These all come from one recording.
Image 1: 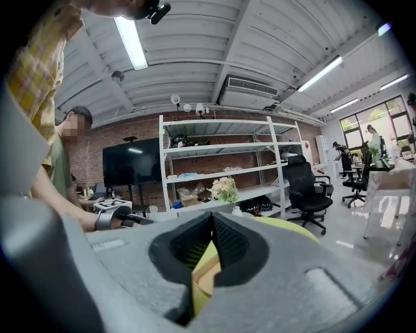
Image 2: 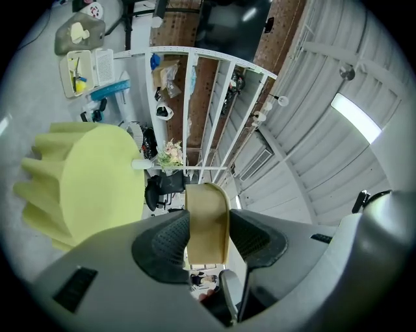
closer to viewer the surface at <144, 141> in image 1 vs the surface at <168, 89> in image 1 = surface at <144, 141> in image 1
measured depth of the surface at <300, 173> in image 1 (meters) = 1.40
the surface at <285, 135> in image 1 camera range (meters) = 2.75
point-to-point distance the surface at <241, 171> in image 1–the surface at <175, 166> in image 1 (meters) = 1.40
